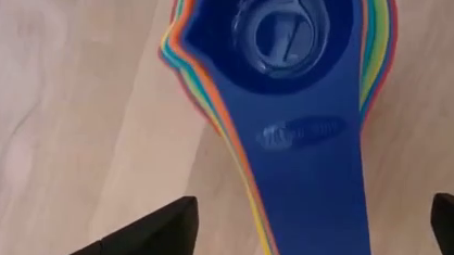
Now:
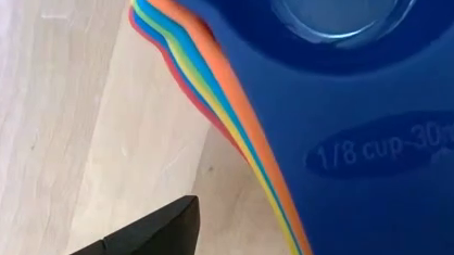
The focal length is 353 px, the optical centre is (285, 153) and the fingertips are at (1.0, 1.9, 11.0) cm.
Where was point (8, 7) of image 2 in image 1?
[63, 32]
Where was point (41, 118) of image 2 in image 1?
[84, 112]
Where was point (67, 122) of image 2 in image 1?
[103, 113]
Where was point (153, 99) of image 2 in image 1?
[166, 100]
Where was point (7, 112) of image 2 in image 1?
[58, 107]
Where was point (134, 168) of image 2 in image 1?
[151, 150]
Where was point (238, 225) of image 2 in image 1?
[223, 197]
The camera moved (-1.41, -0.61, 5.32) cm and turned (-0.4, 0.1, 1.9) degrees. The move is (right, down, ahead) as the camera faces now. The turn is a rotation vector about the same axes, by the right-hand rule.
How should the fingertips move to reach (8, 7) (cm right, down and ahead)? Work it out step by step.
In image 1: (63, 32)
Lens distortion: small
Without the rotation = (63, 32) rotated by (0.4, -0.1, -1.9) degrees = (58, 37)
Shift in x = 58 - 8 = 50 px
Pixels from centre = 58 - 285 = -227 px
Depth = (focal length * move right - pixels from centre * move ahead) / shift = (353 * (-1.41) - (-227) * 5.32) / 50 = (-497.73 - (-1207.64)) / 50 = 709.91 / 50 = 14.2 cm
Right of the camera ~ -11.3 cm
Down from the camera ~ -6.0 cm
Offset = (right, down, depth) - fingertips = (-11.3, -6.0, 14.2) - (1.0, 1.9, 11.0) = (-12.3, -7.9, 3.2) cm
Between the fingers? no
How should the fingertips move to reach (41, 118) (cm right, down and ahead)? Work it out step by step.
In image 1: (84, 112)
Lens distortion: small
Without the rotation = (84, 112) rotated by (0.4, -0.1, -1.9) degrees = (82, 116)
Shift in x = 82 - 41 = 41 px
Pixels from centre = 82 - 285 = -203 px
Depth = (focal length * move right - pixels from centre * move ahead) / shift = (353 * (-1.41) - (-203) * 5.32) / 41 = (-497.73 - (-1079.96)) / 41 = 582.23 / 41 = 14.2 cm
Right of the camera = (x - centre x) * depth / focal length = (41 - 285) * 14.2 / 353 = -9.8 cm
Down from the camera = (y - centre y) * depth / focal length = (118 - 153) * 14.2 / 353 = -1.4 cm
Offset = (right, down, depth) - fingertips = (-9.8, -1.4, 14.2) - (1.0, 1.9, 11.0) = (-10.8, -3.3, 3.2) cm
Between the fingers? no
